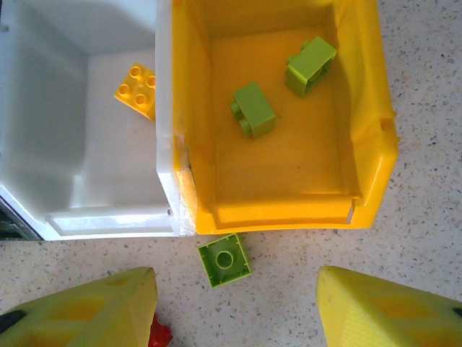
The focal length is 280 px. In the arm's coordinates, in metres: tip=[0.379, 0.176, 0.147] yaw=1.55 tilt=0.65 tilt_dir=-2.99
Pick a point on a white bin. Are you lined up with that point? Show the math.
White bin: at (79, 177)
Going straight down, the gripper lands at: (257, 250)
Error right in the picture ≈ -0.152 m
Error up in the picture ≈ 0.062 m
Picture right, in the arm's axes = (cos(yaw), sin(yaw)) = (cos(1.55), sin(1.55)) = (0.021, 1.000)
Picture up, in the arm's axes = (-sin(yaw), cos(yaw)) = (-1.000, 0.021)
Move = error right * picture right + error up * picture up = -0.152 * (0.021, 1.000) + 0.062 * (-1.000, 0.021) = (-0.065, -0.151) m
New position = tip + move = (0.379, 0.176) + (-0.065, -0.151) = (0.314, 0.025) m
Distance to move = sqrt((-0.065)^2 + (-0.151)^2) = 0.164 m
Lined up (within 0.02 m)? 0.164 >= 0.02, so no
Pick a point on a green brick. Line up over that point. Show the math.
Green brick: at (224, 256)
Going straight down, the gripper lands at: (257, 250)
Error right in the picture ≈ -0.024 m
Error up in the picture ≈ -0.002 m
Picture right, in the arm's axes = (cos(yaw), sin(yaw)) = (cos(1.55), sin(1.55)) = (0.021, 1.000)
Picture up, in the arm's axes = (-sin(yaw), cos(yaw)) = (-1.000, 0.021)
Move = error right * picture right + error up * picture up = -0.024 * (0.021, 1.000) + (-0.002) * (-1.000, 0.021) = (0.001, -0.024) m
New position = tip + move = (0.379, 0.176) + (0.001, -0.024) = (0.380, 0.152) m
Distance to move = sqrt(0.001^2 + (-0.024)^2) = 0.024 m
Lined up to begin with (within 0.02 m)? 0.024 >= 0.02, so no
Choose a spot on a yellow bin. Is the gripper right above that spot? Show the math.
Yellow bin: at (318, 173)
Going straight down, the gripper lands at: (257, 250)
Error right in the picture ≈ 0.050 m
Error up in the picture ≈ 0.060 m
Picture right, in the arm's axes = (cos(yaw), sin(yaw)) = (cos(1.55), sin(1.55)) = (0.021, 1.000)
Picture up, in the arm's axes = (-sin(yaw), cos(yaw)) = (-1.000, 0.021)
Move = error right * picture right + error up * picture up = 0.050 * (0.021, 1.000) + 0.060 * (-1.000, 0.021) = (-0.059, 0.051) m
New position = tip + move = (0.379, 0.176) + (-0.059, 0.051) = (0.320, 0.227) m
Distance to move = sqrt((-0.059)^2 + 0.051^2) = 0.078 m
Lined up (within 0.02 m)? 0.078 >= 0.02, so no
